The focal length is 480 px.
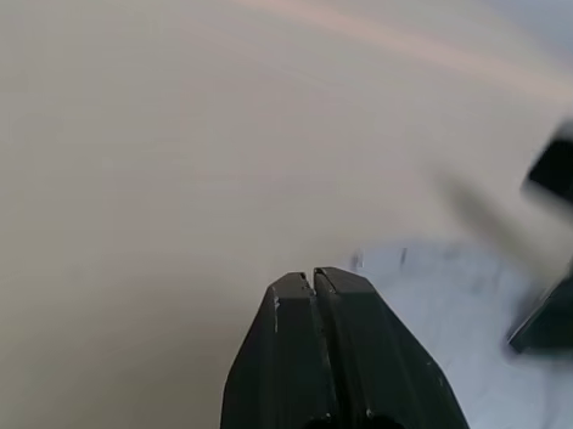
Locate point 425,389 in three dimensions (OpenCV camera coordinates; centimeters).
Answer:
(1.9, 2.4, 6.5)

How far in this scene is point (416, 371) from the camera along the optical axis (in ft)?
0.22

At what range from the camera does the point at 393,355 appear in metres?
0.07

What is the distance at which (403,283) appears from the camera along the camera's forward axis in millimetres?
126

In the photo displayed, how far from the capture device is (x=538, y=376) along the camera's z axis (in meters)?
0.13

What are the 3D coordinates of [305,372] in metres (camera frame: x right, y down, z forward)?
(0.003, 0.021, 0.064)

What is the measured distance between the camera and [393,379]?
6.4 centimetres

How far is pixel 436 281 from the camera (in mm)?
134

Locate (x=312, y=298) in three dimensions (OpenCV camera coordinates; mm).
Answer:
(4, 14, 79)

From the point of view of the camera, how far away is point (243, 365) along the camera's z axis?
69 millimetres

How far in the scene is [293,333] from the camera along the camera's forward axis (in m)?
0.07

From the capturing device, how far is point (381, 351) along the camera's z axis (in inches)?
2.67
